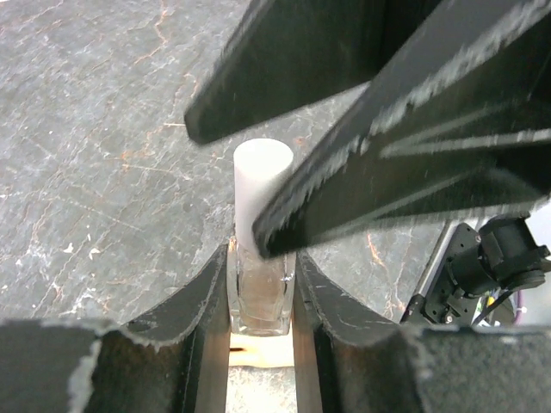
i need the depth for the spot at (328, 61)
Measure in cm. about 13.0 centimetres
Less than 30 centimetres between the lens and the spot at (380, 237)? no
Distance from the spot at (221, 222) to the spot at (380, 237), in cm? about 23.6 centimetres
